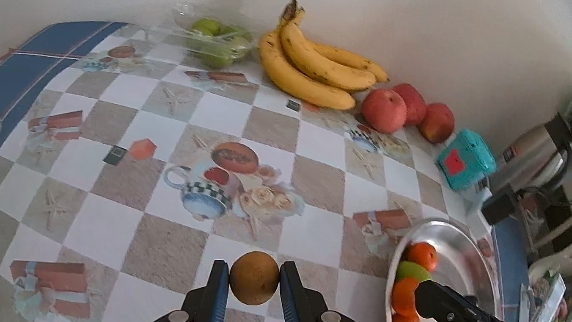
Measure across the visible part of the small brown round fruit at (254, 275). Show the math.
Actual span: about 2.7 cm
Edge pixels: (254, 251), (254, 305)
Span in the image = 305 - 251 = 54 px
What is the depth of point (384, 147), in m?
0.36
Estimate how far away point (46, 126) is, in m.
0.26
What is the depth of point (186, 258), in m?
0.22
